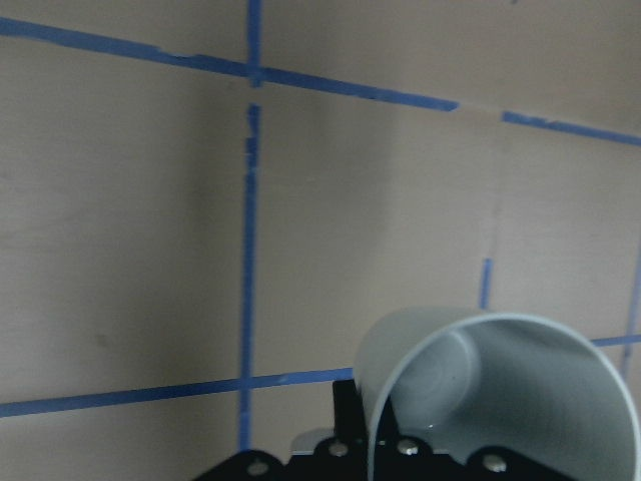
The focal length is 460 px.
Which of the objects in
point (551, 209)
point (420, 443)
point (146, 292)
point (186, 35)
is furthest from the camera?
point (551, 209)

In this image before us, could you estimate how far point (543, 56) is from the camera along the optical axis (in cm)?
41.2

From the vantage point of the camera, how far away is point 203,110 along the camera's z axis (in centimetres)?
32.4

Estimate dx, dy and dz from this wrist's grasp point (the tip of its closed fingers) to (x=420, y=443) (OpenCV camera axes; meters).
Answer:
(0.012, -0.008, -0.045)

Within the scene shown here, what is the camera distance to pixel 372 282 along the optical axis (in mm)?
393

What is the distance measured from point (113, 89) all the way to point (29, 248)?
0.118 m

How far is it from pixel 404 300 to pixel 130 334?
222 mm

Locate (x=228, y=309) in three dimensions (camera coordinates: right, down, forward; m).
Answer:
(-0.072, 0.051, 0.356)

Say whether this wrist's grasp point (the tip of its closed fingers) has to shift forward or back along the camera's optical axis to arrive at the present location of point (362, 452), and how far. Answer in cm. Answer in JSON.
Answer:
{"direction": "back", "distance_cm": 4.3}

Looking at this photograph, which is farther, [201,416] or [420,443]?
[201,416]

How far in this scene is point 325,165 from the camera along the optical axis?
36.1 cm

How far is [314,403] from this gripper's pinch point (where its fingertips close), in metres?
0.247

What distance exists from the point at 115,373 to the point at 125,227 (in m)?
0.107

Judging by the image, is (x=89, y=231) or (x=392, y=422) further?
(x=89, y=231)

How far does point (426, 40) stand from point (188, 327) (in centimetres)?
29.1

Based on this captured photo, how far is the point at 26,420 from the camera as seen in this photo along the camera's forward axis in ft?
1.058

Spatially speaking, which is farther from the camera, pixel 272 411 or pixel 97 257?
pixel 272 411

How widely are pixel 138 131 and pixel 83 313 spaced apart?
0.131m

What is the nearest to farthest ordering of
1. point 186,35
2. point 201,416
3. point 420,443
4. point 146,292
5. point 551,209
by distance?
point 420,443 < point 186,35 < point 146,292 < point 201,416 < point 551,209

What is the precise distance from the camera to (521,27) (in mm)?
399

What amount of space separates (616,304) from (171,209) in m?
0.461

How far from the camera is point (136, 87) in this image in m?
0.308

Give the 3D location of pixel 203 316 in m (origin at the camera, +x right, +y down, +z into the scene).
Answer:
(-0.090, 0.055, 0.350)

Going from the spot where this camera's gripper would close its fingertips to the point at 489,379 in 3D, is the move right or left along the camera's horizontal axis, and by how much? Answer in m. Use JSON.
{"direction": "right", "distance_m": 0.058}

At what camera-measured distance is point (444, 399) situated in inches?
8.06

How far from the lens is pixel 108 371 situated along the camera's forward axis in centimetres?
33.4

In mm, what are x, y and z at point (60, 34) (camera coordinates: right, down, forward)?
(-164, -130, 288)
